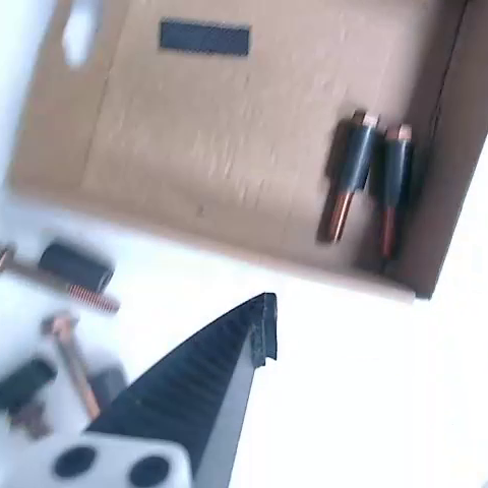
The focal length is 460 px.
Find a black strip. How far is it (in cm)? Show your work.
Position in the image: (204, 38)
Opposite edges: (160, 34), (250, 42)
Size in pixels = √((250 - 160)² + (42 - 34)²) = 90 px
Real size ≈ 4.9 cm
Depth = focal length × real size / size in pixels = 460 × 4.9 / 90 = 25.0 cm
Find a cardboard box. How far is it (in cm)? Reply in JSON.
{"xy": [450, 153], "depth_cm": 23.5}
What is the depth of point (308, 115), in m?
0.260
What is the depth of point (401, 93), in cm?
26.3
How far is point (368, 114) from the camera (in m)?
0.247
